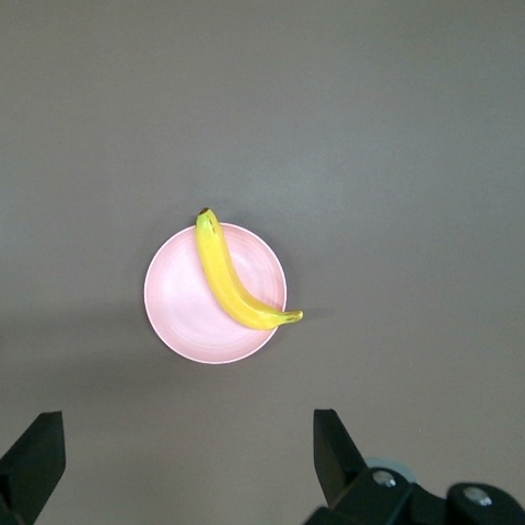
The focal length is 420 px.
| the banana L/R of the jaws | Right |
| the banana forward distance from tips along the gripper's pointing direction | 0.410 m |
